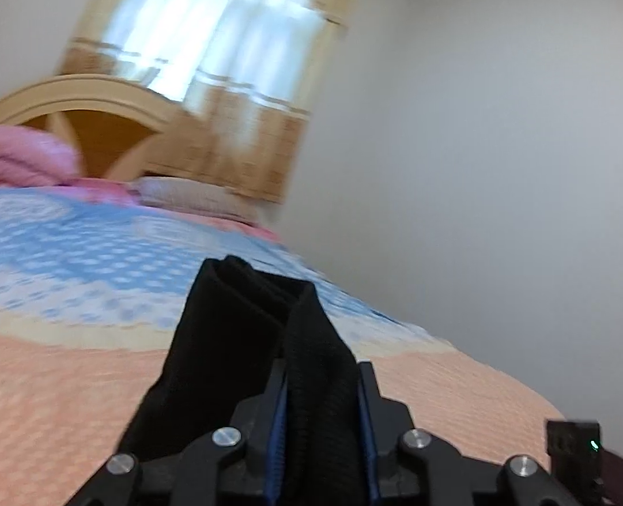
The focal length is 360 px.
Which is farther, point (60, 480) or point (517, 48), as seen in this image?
point (517, 48)

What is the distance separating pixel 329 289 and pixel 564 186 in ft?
3.785

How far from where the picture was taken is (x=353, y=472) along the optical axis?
0.079 meters

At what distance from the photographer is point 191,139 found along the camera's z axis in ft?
5.648

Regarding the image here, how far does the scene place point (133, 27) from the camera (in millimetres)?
1375

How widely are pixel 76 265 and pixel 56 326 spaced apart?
239 millimetres

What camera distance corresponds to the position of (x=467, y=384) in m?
0.612

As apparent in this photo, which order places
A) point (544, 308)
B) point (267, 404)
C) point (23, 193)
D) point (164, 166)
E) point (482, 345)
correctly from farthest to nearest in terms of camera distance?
point (164, 166), point (482, 345), point (544, 308), point (23, 193), point (267, 404)

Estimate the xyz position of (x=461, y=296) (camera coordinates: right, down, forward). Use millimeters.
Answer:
(719, 200, 1577)

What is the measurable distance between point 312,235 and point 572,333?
1.706 metres

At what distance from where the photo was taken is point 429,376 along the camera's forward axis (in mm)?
623

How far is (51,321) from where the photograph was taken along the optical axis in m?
0.409

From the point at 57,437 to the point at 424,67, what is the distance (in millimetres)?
2379

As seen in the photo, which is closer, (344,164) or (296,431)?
(296,431)

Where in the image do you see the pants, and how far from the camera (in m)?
[276,348], 0.114 m

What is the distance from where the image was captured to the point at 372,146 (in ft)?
7.124

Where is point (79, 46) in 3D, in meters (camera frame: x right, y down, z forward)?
(-1.159, -1.061, 1.262)

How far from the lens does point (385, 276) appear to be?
6.457ft
